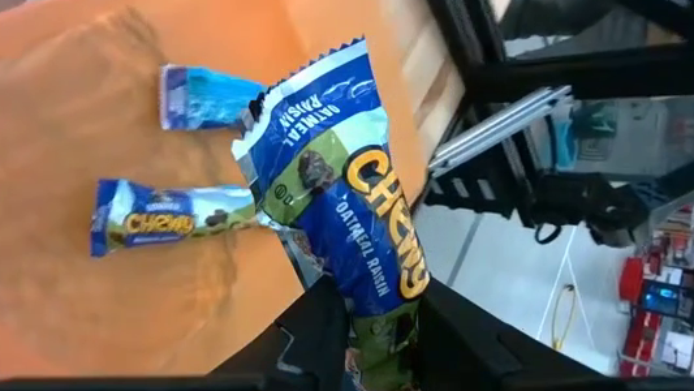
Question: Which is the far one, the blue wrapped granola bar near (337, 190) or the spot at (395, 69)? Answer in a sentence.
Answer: In terms of distance to the camera, between the blue wrapped granola bar near (337, 190) and the spot at (395, 69) the larger belongs to the spot at (395, 69).

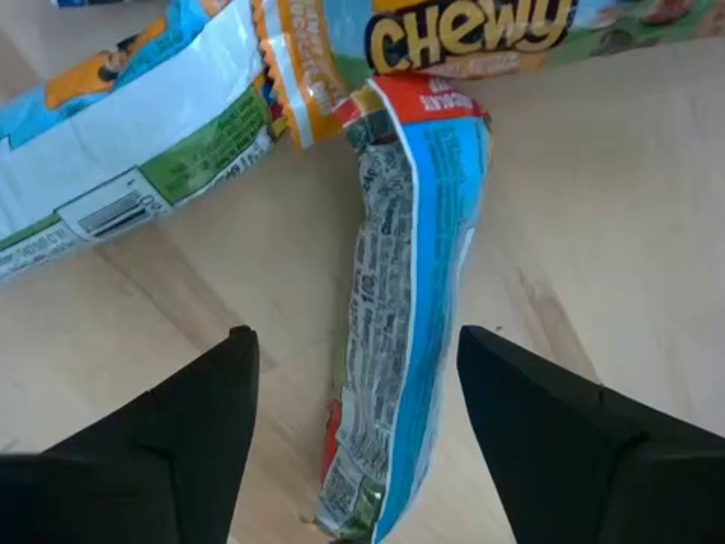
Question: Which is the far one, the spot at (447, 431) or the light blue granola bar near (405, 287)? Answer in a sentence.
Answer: In terms of distance to the camera, between the spot at (447, 431) and the light blue granola bar near (405, 287) the larger belongs to the spot at (447, 431).

